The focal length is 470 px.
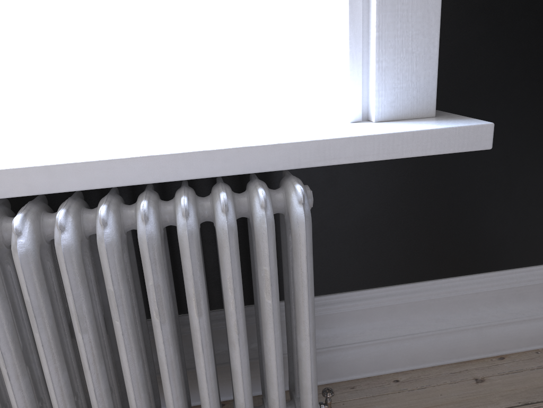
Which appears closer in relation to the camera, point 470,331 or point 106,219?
point 106,219

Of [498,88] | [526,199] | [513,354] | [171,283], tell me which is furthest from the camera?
[513,354]

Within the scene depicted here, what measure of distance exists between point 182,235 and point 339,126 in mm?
522

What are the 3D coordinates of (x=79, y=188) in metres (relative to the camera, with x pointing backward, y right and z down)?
(-1.05, -0.43, -0.05)

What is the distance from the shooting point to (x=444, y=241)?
5.22ft

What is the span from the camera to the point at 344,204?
58.6 inches

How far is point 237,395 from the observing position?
1.19m

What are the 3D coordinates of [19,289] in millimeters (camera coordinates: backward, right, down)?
(-1122, -602, 182)

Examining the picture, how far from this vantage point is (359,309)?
5.24ft

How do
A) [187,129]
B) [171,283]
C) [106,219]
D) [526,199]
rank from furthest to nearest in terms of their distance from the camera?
[526,199]
[187,129]
[171,283]
[106,219]

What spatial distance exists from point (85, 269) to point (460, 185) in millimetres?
1160

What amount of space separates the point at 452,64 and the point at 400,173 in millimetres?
356

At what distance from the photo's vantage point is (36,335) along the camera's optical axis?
1.05 meters

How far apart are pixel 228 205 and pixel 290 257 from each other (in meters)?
0.25

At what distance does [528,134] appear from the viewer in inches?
59.7

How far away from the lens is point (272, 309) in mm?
1118

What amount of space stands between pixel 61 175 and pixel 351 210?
86 centimetres

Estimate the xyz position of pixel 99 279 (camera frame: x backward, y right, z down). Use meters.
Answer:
(-1.23, -0.45, 0.17)

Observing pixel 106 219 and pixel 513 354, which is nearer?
pixel 106 219

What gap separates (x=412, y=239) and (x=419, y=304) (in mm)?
240

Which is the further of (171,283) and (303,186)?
(171,283)

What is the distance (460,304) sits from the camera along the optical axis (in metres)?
1.66

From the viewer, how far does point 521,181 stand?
157cm
